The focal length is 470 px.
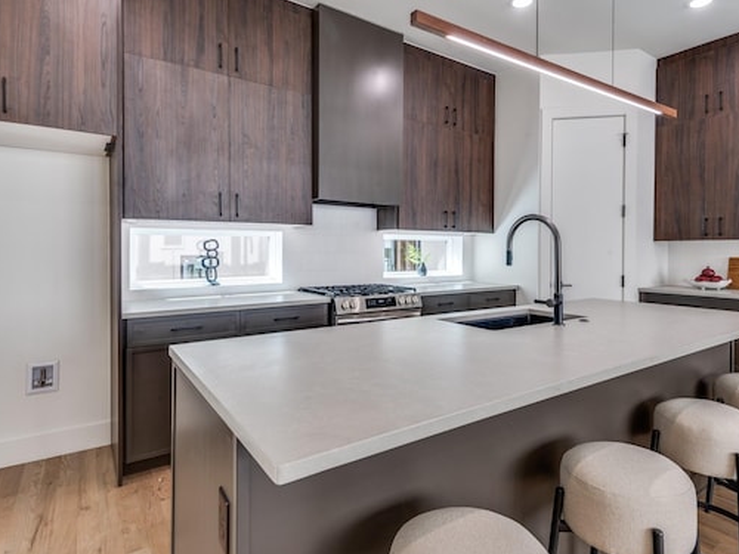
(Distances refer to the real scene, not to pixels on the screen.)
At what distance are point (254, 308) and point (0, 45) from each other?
171 cm

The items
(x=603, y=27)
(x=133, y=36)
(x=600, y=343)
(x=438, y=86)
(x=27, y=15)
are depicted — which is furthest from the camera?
(x=438, y=86)

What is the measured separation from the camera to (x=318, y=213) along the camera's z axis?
12.5 feet

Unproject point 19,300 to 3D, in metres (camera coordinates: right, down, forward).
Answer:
(-1.99, 0.13, 2.80)

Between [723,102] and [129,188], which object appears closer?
[129,188]

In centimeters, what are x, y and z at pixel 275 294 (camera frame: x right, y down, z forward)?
(-66, 12, 338)

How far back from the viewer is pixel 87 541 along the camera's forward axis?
2.05 meters

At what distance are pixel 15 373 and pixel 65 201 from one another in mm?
1023

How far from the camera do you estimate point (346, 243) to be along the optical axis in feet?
13.0

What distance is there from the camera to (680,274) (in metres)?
4.13

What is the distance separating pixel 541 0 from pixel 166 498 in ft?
12.3

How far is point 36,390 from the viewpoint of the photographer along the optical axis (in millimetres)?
2849

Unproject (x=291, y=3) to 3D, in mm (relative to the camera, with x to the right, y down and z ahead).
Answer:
(-527, -1880, 3212)

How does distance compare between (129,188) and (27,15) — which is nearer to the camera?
(27,15)

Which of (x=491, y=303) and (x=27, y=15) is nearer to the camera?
(x=27, y=15)

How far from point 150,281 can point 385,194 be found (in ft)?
5.86

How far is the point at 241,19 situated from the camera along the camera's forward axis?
303cm

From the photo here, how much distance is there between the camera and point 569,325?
6.49 feet

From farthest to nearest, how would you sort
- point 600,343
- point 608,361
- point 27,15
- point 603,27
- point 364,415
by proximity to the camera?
point 603,27, point 27,15, point 600,343, point 608,361, point 364,415

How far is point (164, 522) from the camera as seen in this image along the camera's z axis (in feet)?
7.16

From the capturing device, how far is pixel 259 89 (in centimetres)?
312

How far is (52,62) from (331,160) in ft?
5.44

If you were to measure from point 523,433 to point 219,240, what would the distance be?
105 inches
